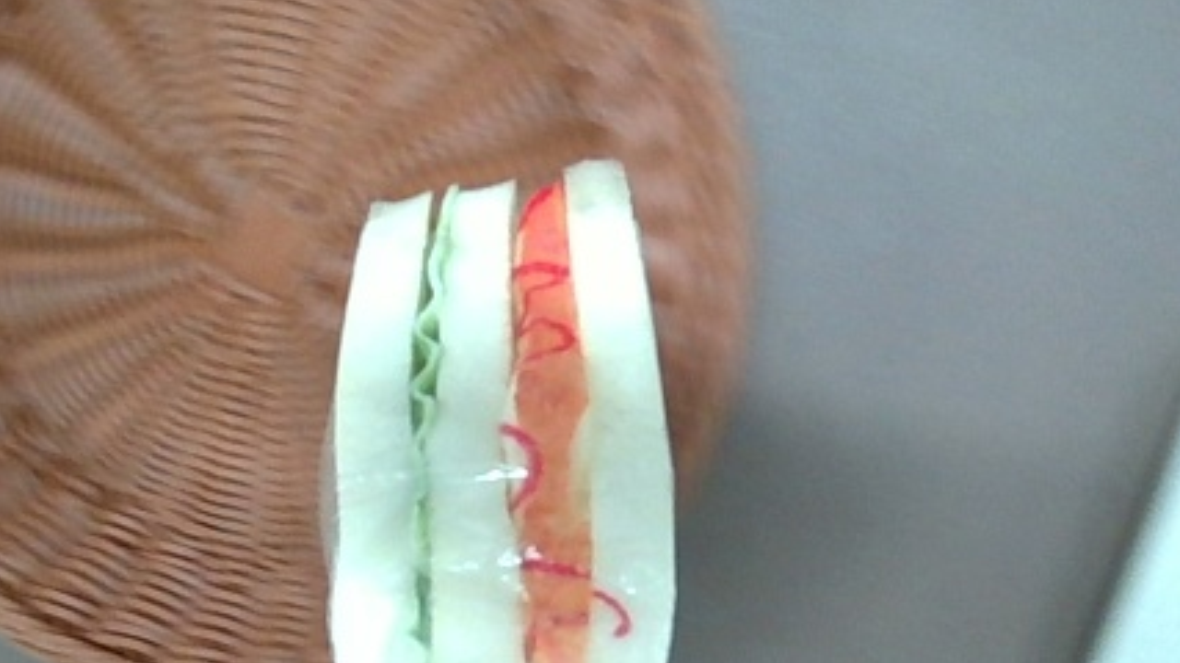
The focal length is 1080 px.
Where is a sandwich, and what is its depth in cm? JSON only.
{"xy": [504, 556], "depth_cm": 15.1}
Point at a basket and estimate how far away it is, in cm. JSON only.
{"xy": [45, 250], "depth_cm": 35.4}
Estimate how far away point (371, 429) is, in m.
0.165
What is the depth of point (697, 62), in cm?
27.0
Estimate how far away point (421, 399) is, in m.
0.166
